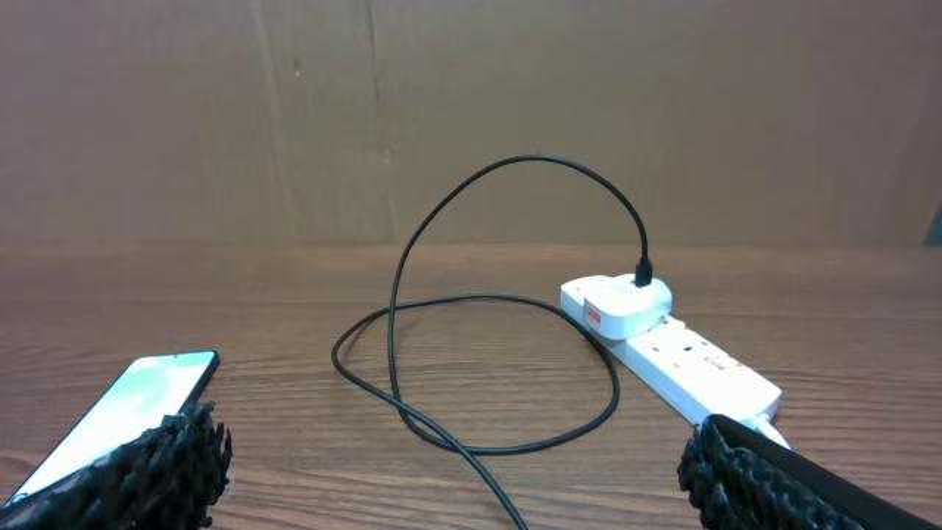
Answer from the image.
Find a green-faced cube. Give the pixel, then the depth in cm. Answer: There isn't a green-faced cube in this view.
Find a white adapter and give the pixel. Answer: 618,306
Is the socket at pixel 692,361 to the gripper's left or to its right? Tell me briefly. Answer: Confirmed: right.
